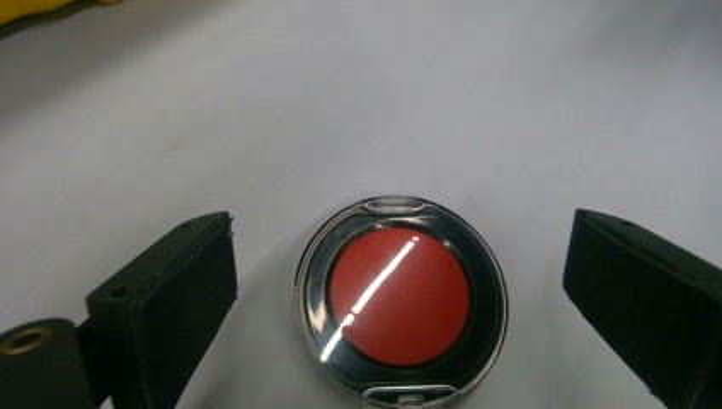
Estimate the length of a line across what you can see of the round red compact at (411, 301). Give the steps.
True size ≈ 6.0 cm
Edge pixels: (297, 301), (506, 301)
Size in the image = 506 − 297 = 209 px
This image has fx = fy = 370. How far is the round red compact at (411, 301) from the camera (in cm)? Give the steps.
Distance from the camera = focal length × true size ÷ size in the image = 370 × 6.0 ÷ 209 = 10.6 cm
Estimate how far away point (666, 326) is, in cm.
6.5
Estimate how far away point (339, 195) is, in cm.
13.0
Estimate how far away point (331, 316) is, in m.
0.103
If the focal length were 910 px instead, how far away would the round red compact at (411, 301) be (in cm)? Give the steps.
Distance from the camera = focal length × true size ÷ size in the image = 910 × 6.0 ÷ 209 = 26.1 cm
